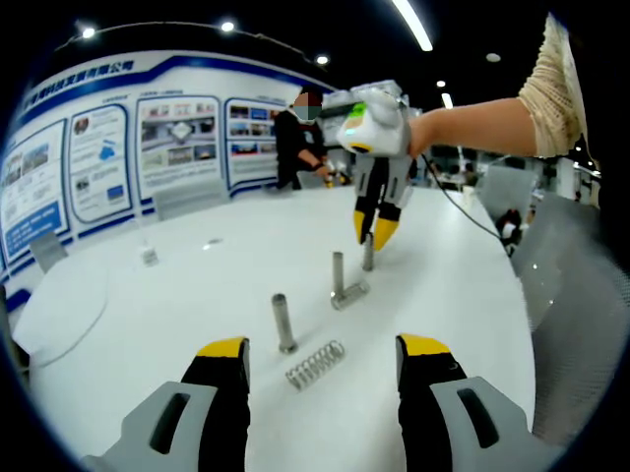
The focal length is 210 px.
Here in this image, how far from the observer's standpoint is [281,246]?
1.367 feet

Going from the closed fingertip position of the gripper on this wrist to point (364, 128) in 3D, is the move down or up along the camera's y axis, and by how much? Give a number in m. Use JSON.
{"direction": "up", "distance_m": 0.178}

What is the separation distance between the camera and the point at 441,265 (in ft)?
0.978

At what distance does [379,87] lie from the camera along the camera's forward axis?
73.11 inches

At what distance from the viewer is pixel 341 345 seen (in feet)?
0.563

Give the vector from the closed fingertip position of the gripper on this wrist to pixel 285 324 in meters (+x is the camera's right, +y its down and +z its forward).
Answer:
(-0.030, 0.007, 0.040)

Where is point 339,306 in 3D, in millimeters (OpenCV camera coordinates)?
(23, 74, 227)

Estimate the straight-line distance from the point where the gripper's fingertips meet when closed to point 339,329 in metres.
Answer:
0.085

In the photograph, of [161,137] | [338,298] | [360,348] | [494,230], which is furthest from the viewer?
[161,137]

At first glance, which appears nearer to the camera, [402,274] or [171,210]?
[402,274]

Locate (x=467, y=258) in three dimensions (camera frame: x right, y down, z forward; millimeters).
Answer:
(274, 32, 316)

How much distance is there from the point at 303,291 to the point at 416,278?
0.159 metres

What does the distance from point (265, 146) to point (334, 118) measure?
1.093 meters

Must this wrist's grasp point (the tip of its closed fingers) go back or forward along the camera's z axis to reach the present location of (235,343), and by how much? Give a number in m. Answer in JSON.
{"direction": "back", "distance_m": 0.023}

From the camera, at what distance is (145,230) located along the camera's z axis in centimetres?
63.2

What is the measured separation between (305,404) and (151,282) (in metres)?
0.324

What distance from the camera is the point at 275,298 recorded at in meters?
0.151

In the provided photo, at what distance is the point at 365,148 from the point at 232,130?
2337mm

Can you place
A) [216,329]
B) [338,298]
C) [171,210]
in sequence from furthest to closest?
[171,210]
[338,298]
[216,329]

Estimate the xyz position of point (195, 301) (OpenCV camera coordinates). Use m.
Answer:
(-0.163, 0.080, 0.235)

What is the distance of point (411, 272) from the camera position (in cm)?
28.9

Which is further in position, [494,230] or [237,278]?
[494,230]

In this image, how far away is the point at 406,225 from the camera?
518mm

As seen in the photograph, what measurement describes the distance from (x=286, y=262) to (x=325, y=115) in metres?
2.951

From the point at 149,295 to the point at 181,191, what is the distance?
84.0 centimetres

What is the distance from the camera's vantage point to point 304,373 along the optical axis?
0.471 feet

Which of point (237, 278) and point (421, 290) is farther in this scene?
point (237, 278)
